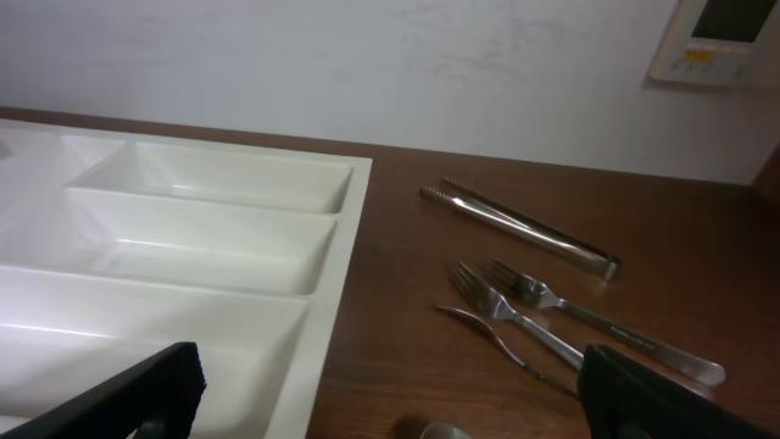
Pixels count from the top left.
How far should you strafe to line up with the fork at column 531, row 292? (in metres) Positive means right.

0.124

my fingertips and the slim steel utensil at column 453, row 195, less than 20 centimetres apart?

Nope.

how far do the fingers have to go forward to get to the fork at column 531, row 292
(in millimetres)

213

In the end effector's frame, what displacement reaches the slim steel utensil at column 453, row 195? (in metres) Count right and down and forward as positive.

0.079, 0.104, 0.379

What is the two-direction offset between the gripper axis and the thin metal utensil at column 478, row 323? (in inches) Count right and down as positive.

2.8, 5.4

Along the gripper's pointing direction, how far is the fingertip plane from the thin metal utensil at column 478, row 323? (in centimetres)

18.1

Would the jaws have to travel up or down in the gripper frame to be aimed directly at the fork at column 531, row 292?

down

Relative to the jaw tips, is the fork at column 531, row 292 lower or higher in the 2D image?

Higher.

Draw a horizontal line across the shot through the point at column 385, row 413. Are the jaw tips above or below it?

Above.

